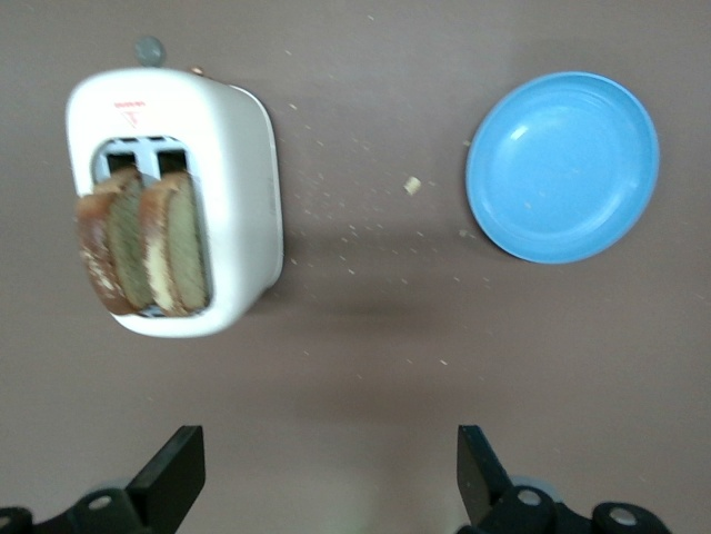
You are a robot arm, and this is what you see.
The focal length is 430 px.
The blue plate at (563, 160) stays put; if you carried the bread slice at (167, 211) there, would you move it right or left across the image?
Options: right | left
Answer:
right
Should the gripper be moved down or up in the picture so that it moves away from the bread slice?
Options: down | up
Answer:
down
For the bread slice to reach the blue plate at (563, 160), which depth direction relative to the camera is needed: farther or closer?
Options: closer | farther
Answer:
farther
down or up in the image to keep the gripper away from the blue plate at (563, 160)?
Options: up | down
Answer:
down
